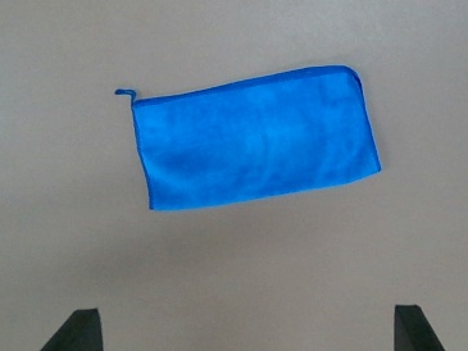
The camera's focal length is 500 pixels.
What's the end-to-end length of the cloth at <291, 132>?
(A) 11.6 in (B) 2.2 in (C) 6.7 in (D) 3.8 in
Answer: (A)
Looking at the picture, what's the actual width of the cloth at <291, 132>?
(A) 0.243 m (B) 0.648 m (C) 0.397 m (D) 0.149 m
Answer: (D)
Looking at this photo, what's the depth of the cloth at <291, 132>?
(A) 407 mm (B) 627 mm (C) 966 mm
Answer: (B)
